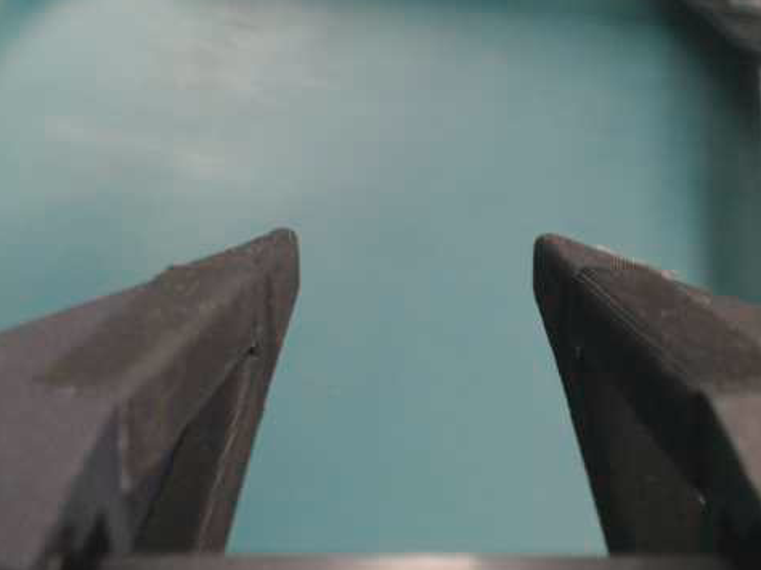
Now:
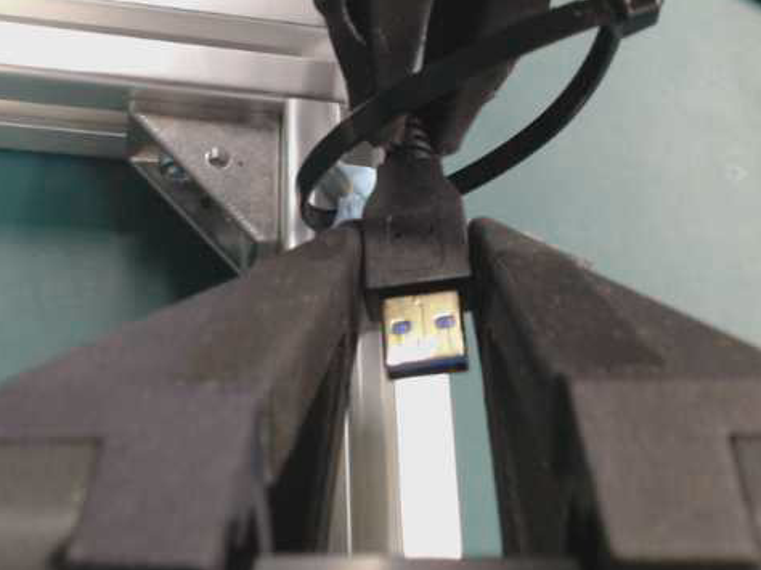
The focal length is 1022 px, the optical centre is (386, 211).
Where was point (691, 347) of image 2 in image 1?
on the gripper
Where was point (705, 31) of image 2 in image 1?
out of view
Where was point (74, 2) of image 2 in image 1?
out of view
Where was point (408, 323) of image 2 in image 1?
out of view
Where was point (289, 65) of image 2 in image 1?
out of view
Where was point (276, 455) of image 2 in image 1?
on the gripper
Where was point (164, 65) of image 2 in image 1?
out of view
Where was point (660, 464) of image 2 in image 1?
on the gripper
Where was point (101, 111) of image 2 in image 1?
out of view
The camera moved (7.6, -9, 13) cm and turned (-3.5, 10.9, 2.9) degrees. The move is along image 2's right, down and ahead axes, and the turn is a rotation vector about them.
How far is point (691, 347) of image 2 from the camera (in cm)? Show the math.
Same point in image 1: it moves with the camera, so can't triangulate
Estimated depth ≈ 9.1 cm
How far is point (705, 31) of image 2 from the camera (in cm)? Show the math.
Same point in image 1: out of view, so can't triangulate
Estimated depth ≈ 28.6 cm
